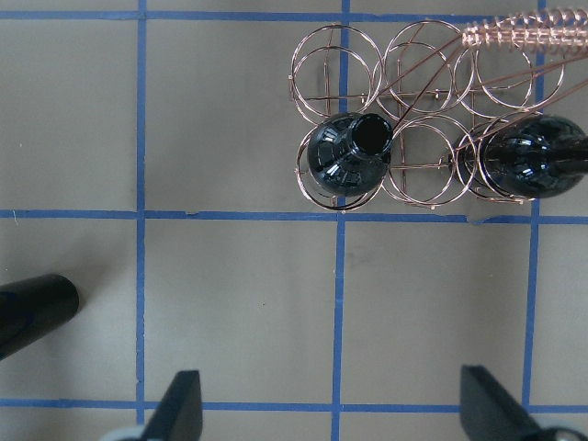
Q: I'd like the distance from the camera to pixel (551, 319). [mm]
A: 521mm
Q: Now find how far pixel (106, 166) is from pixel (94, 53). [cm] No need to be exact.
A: 13cm
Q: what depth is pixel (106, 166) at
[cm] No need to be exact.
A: 51cm
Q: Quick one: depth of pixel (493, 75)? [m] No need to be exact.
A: 0.50m
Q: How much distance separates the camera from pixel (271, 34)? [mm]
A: 502mm
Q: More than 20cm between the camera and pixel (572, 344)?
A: yes
